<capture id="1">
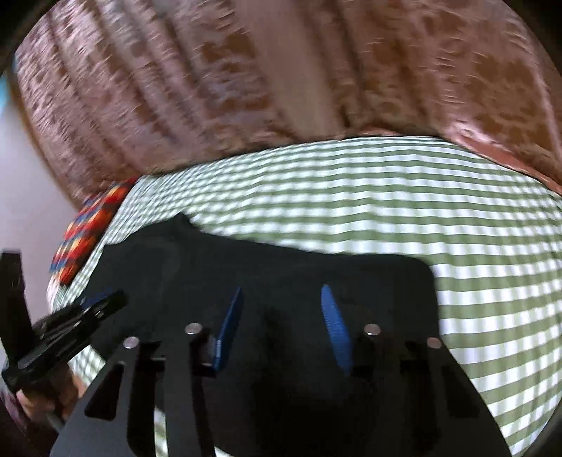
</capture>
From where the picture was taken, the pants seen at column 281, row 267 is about 19.3 cm away.
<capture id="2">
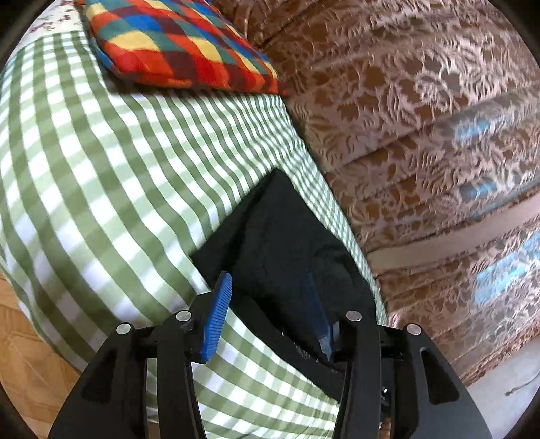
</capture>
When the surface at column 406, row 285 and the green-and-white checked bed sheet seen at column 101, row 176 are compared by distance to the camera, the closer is the green-and-white checked bed sheet seen at column 101, row 176.
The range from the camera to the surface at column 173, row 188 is 16.0 cm.
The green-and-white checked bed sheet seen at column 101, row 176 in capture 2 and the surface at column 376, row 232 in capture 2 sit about 67.8 cm from each other.
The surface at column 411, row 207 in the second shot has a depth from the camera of 48.1 cm.
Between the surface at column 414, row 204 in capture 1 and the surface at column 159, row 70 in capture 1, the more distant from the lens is the surface at column 159, row 70 in capture 1.
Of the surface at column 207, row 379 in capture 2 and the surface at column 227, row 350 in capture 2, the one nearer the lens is the surface at column 207, row 379 in capture 2.
